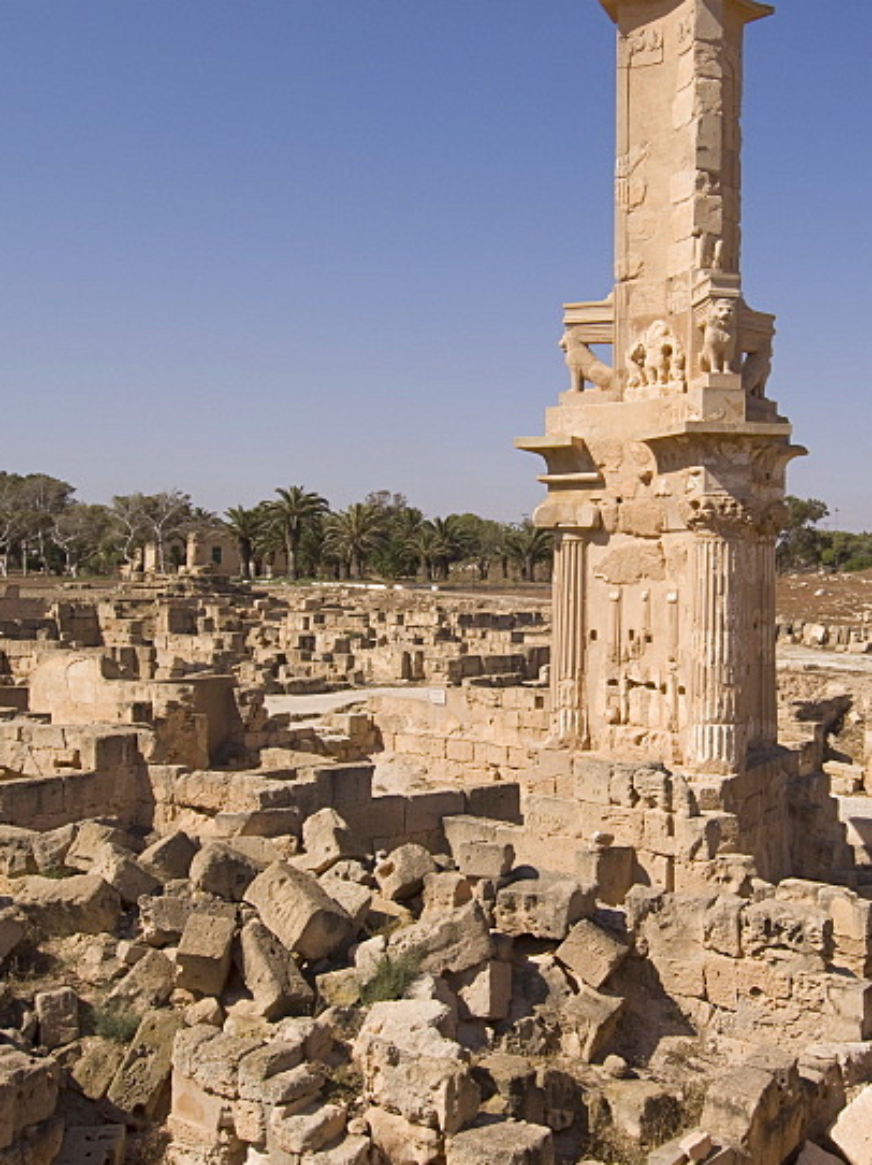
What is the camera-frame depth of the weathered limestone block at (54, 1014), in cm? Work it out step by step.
Edges: (58, 988), (58, 1048)
Physical size across the line of sight ≈ 33.4 cm
Size in pixels = 1048 − 988 = 60 px
Focal length ≈ 1260 px
Distance from the camera = focal length × physical size ÷ size in pixels = 1260 × 33.4 ÷ 60 = 701.4 cm
